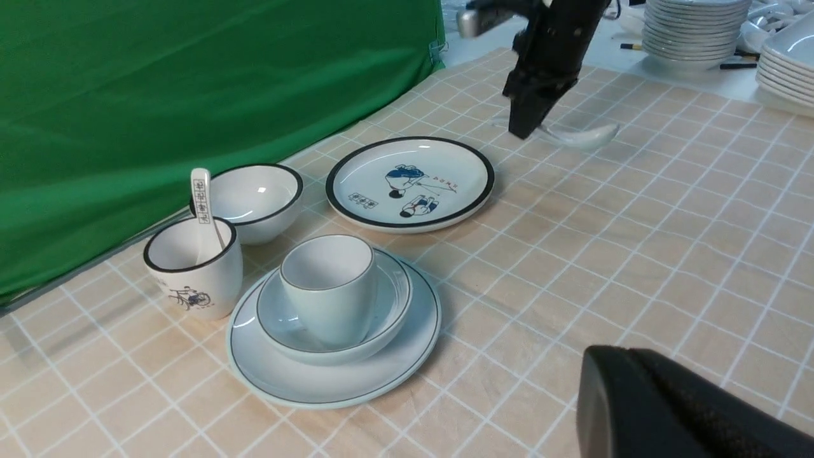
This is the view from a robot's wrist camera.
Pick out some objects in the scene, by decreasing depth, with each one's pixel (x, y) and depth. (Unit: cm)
1. white spoon: [631, 20], 102.0 cm
2. white spoon: [751, 37], 89.8 cm
3. stack of white plates: [681, 35], 81.5 cm
4. stack of white plates: [785, 70], 73.0 cm
5. white plate with black rim: [407, 185], 66.3 cm
6. white bowl with black rim: [262, 201], 61.7 cm
7. white spoon: [211, 243], 51.6 cm
8. white cup with black rim: [209, 289], 47.8 cm
9. white bowl with black rim: [278, 320], 46.3 cm
10. white cup with black rim: [330, 281], 45.0 cm
11. white plate with black rim: [275, 378], 44.3 cm

